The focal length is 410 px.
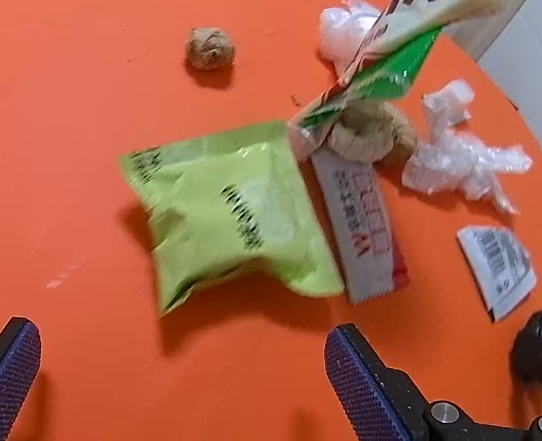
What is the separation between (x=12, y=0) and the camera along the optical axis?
209 mm

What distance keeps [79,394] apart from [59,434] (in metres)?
0.02

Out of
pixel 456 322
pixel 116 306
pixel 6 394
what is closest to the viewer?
pixel 6 394

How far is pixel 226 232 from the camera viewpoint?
0.517ft

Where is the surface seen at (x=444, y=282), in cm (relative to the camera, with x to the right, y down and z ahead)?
(10.3, 3.5, 22.8)

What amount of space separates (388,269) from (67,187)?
0.513 feet

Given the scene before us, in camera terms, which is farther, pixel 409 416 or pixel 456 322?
pixel 456 322

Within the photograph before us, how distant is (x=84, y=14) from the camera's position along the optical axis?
8.87 inches

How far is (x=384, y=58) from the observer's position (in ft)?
0.46

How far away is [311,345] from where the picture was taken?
0.18 metres

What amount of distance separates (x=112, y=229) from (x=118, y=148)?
0.142 ft

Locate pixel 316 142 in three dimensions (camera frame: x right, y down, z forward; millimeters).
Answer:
(22, -37, 195)

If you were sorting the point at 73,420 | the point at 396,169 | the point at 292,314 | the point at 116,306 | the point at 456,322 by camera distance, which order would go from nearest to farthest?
the point at 73,420
the point at 116,306
the point at 292,314
the point at 456,322
the point at 396,169

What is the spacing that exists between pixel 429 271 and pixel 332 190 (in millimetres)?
79

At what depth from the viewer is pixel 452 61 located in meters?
0.40

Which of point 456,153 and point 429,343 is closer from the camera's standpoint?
point 429,343

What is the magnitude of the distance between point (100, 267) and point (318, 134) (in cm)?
11.4

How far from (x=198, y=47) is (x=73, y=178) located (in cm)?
10.2

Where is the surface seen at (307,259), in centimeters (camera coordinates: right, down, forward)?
(1.5, 1.6, 16.7)

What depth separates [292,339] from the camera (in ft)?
0.57

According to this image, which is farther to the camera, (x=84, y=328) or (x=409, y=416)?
(x=84, y=328)

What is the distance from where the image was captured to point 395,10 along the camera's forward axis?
0.15 meters

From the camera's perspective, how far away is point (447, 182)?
0.846ft
